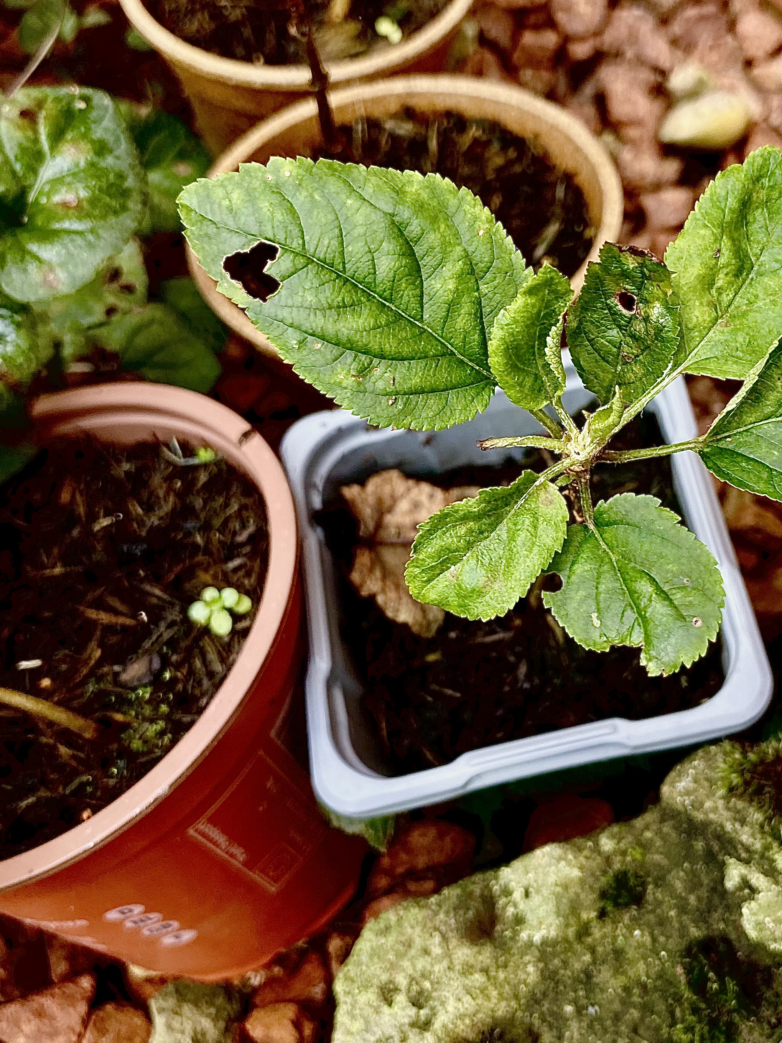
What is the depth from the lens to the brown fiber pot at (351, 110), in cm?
33.1
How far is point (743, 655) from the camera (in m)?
0.284
